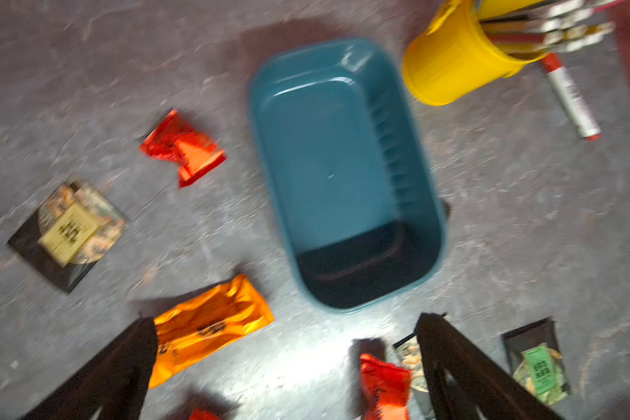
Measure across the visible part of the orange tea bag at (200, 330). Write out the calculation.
Real size ≈ 5.5 cm
Edges: (184, 302), (212, 352)
Apparent size = √((212 - 184)² + (352 - 302)²) = 57 px
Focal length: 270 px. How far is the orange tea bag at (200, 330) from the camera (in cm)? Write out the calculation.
Depth = focal length · real size / apparent size = 270 · 5.5 / 57 = 26.1 cm
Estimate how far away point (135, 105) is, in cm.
30.7
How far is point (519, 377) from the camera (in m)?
0.34
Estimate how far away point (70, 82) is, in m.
0.30
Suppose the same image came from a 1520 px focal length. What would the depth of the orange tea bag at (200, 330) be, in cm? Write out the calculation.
Depth = focal length · real size / apparent size = 1520 · 5.5 / 57 = 146.7 cm
